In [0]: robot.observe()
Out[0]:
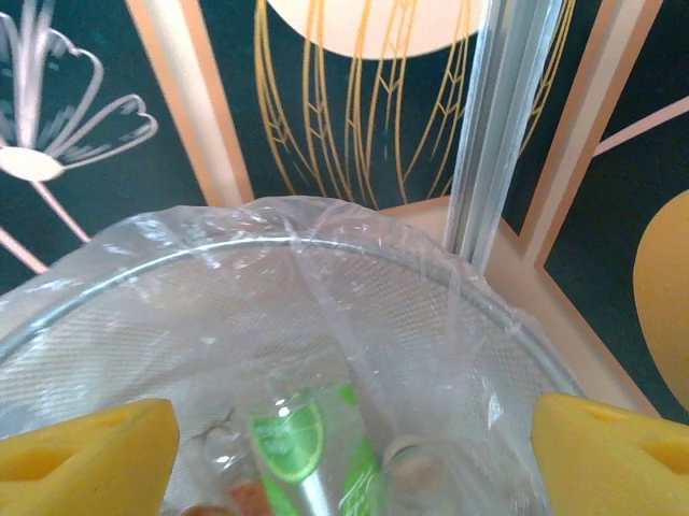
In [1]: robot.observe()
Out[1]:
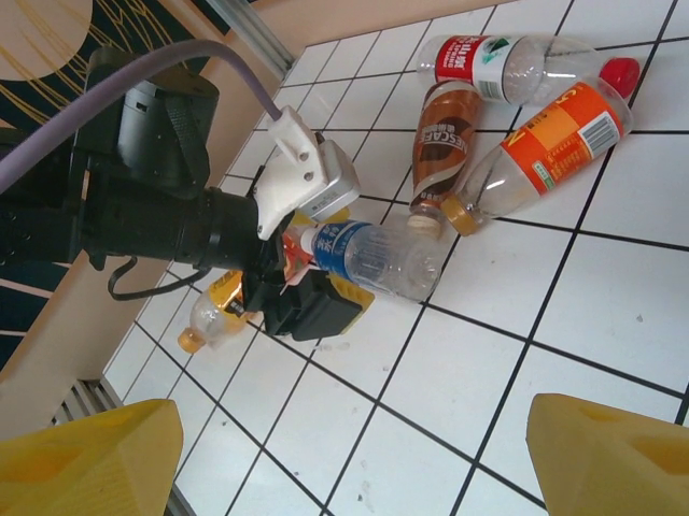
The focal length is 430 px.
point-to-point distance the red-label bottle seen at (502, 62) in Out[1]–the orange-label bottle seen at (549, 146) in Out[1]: 11.7 centimeters
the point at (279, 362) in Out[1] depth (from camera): 47.6 centimeters
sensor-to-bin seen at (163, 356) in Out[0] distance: 23.0 centimeters
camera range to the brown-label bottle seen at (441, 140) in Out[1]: 40.9 centimeters
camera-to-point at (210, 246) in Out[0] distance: 20.4 centimeters
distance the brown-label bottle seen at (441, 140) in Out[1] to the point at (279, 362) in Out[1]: 29.2 centimeters
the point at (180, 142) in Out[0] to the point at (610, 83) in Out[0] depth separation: 6.2 centimeters
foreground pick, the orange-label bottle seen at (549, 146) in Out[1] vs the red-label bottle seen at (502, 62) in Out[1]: the orange-label bottle
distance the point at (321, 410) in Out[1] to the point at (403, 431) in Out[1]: 9.2 centimeters
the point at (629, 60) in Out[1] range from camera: 33.8 centimeters
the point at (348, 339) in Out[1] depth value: 43.3 centimeters
